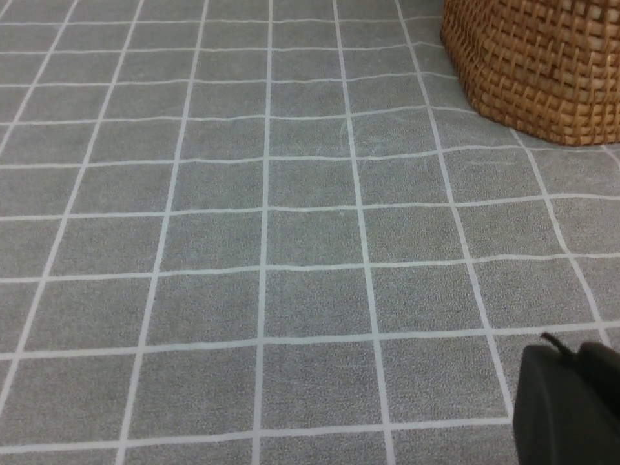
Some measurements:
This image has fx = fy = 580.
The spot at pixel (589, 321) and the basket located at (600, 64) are 5.3 inches apart.
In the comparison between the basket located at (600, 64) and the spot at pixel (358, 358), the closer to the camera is the spot at pixel (358, 358).
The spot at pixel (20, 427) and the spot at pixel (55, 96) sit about 8.6 inches from each other.
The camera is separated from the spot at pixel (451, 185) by 11.9 inches.
